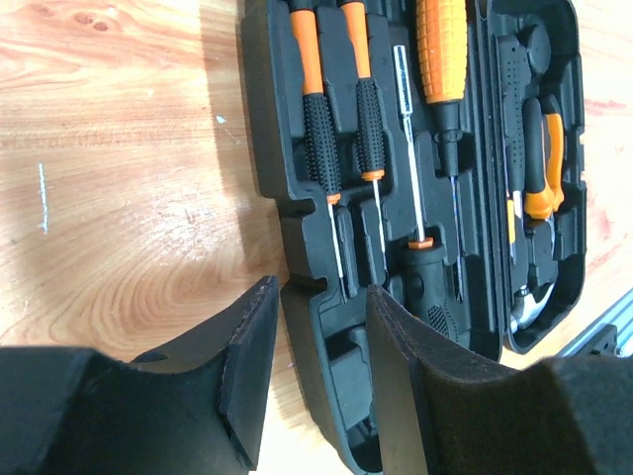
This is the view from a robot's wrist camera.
<question>If the gripper must move away from the ribbed orange handle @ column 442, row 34, should it shift right or left in this view?</question>
<answer>left</answer>
<question>If this image were split down the middle into two tiles, which tile would lack the part of the tool case @ column 510, row 69, right or left?</question>
<answer>left</answer>
<question>Does dragging the ribbed orange handle leftward take it away from the middle of the image?</question>
<answer>no</answer>
<question>Suppose a robot must pull the tool case @ column 510, row 69, not push it, so it lines up with the image centre. Which side of the tool case @ column 510, row 69 should the gripper hold, right or left?</question>
<answer>left</answer>
